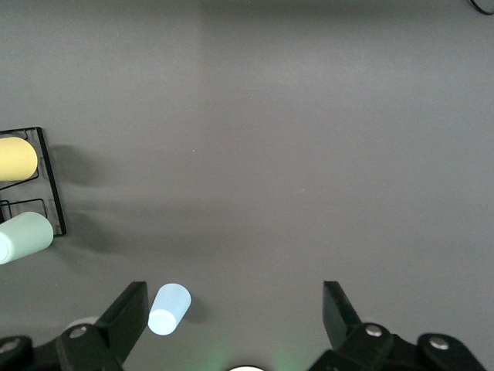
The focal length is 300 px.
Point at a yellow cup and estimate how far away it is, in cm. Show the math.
Pixel: (18, 154)
Endpoints: (18, 137), (18, 180)
Apparent span = 180 - 137 = 43 px
Actual span ≈ 7.4 cm
Depth = focal length * actual span / apparent span = 300 * 7.4 / 43 = 51.6 cm
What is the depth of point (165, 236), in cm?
62.2
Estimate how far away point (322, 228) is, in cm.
60.6
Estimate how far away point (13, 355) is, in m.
0.093
